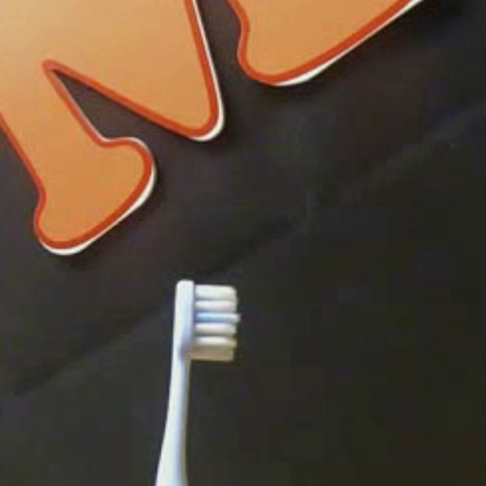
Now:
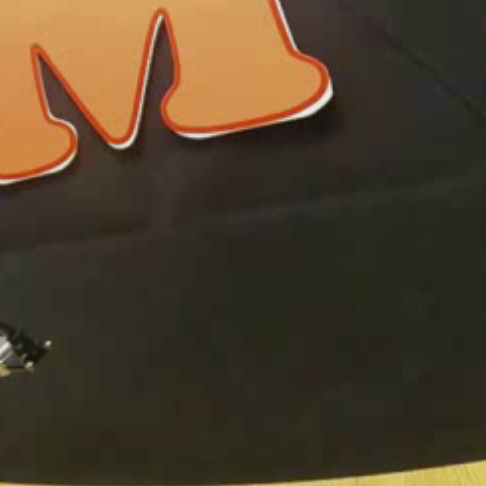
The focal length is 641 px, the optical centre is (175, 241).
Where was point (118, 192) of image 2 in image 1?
[232, 196]
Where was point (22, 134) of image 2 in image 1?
[77, 177]
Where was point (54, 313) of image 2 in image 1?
[221, 385]
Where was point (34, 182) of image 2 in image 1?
[118, 230]
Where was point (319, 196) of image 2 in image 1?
out of view
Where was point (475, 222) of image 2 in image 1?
out of view
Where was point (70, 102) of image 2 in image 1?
[120, 110]
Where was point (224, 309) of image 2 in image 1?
[447, 289]
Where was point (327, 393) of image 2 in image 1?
out of view
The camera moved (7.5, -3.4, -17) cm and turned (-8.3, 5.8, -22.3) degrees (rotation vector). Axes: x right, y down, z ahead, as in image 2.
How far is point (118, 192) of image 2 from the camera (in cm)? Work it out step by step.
Same point in image 1: (232, 196)
Lens distortion: too large to triangulate
Estimated depth ≈ 58.9 cm
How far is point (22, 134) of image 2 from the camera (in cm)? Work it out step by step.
Same point in image 1: (77, 177)
Lens distortion: too large to triangulate
Estimated depth ≈ 61.8 cm
